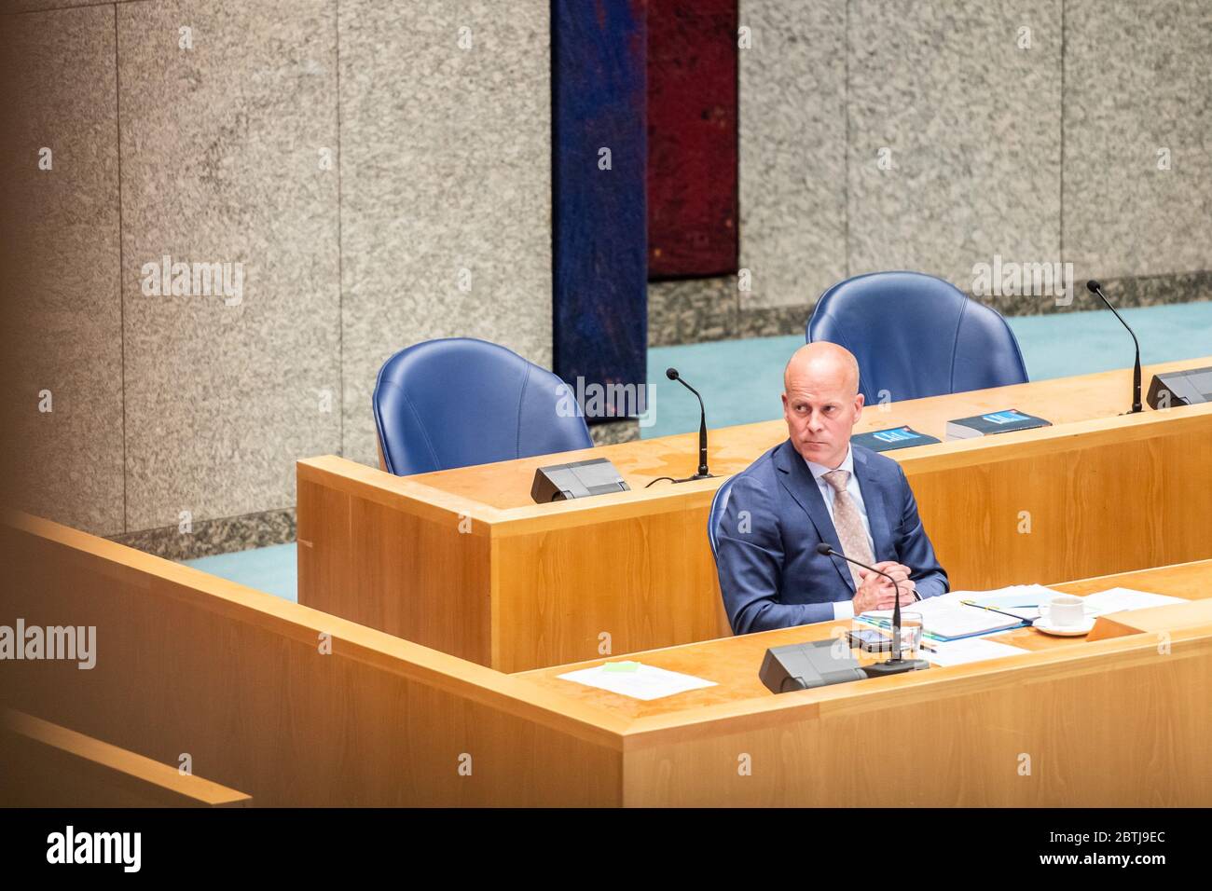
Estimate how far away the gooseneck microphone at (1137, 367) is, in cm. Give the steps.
Edges: (1096, 280), (1140, 412)
Physical size parallel to the image plane ≈ 38.0 cm
Size in pixels = √((1140 - 1096)² + (412 - 280)²) = 139 px
Focal length ≈ 4120 px
Depth = focal length · physical size / size in pixels = 4120 · 38.0 / 139 = 1126.3 cm
